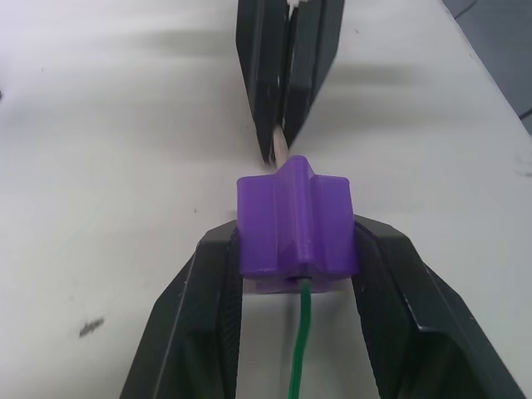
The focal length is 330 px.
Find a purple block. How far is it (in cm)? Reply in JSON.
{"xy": [296, 222], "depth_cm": 7.9}
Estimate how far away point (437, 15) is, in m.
0.172
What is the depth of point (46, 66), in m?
0.150
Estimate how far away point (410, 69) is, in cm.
14.8
